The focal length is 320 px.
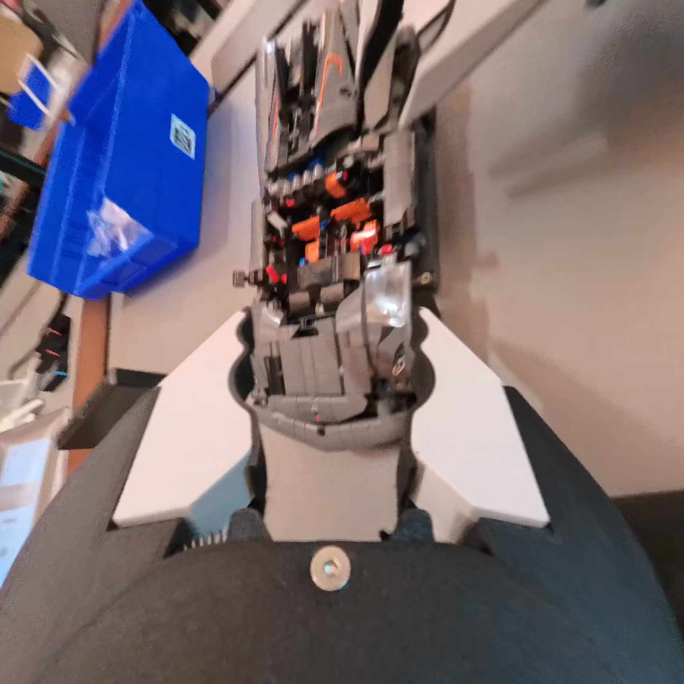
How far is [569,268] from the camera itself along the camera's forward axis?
16.3 centimetres

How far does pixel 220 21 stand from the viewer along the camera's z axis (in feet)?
1.531

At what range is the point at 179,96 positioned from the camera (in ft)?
1.275

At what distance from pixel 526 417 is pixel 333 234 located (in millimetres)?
159

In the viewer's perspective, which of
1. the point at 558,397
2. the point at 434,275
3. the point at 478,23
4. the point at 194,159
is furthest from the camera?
the point at 194,159

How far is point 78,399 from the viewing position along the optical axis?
0.400m

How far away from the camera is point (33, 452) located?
0.376 m

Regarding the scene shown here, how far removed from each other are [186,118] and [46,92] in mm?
1797

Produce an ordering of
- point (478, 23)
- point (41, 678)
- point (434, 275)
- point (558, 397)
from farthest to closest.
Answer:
point (434, 275) → point (558, 397) → point (478, 23) → point (41, 678)

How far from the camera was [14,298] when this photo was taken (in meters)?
0.733

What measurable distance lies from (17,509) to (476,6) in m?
0.560

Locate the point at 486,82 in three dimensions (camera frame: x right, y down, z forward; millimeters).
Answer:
(92, -165, 209)

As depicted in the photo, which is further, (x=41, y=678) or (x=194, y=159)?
(x=194, y=159)

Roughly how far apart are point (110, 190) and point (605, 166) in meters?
0.361

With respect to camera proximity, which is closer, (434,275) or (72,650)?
(72,650)

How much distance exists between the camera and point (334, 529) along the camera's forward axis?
7.98 inches

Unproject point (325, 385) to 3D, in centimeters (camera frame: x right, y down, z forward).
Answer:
(-0.9, 2.3, 17.2)

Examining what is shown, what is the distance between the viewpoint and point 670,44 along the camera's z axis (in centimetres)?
15.9

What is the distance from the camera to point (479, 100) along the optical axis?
20.9cm

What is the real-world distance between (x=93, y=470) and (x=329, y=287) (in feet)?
0.456

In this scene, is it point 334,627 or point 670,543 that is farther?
point 670,543

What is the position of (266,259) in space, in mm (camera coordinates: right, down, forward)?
(-53, -58, 226)

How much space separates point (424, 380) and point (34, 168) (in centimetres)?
101.6
